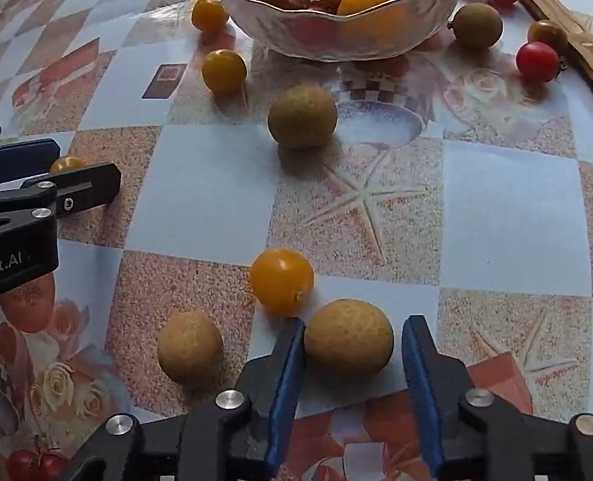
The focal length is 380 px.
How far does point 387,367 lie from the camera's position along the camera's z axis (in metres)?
0.12

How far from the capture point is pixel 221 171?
0.16 m

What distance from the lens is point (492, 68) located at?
15.3cm

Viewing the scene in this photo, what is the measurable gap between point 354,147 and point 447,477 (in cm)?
12.6

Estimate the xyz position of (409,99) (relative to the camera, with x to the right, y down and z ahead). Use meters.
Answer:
(0.049, -0.063, 0.154)

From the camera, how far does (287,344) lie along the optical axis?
0.11 meters

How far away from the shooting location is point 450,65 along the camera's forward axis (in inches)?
6.20

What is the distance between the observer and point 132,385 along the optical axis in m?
0.14

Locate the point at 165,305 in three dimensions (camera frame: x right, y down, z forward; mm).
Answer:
(-53, 26, 143)

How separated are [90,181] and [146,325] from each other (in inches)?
2.60

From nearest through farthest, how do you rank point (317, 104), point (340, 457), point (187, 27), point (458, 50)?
point (340, 457)
point (317, 104)
point (458, 50)
point (187, 27)

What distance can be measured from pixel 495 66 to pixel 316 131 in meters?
0.10

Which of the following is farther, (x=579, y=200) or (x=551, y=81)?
(x=551, y=81)

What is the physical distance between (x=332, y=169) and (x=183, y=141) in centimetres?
7.3

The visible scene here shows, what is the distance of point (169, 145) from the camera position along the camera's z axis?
0.550 ft

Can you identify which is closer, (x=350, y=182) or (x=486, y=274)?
(x=486, y=274)

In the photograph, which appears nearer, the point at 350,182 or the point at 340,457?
the point at 340,457

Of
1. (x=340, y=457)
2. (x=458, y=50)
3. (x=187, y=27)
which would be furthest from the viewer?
(x=187, y=27)

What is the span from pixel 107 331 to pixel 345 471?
11.1cm

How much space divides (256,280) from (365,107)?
3.52 inches

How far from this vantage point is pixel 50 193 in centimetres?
11.4

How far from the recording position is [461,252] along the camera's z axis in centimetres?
12.9

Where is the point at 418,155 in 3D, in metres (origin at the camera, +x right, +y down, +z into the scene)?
(0.049, -0.035, 0.145)
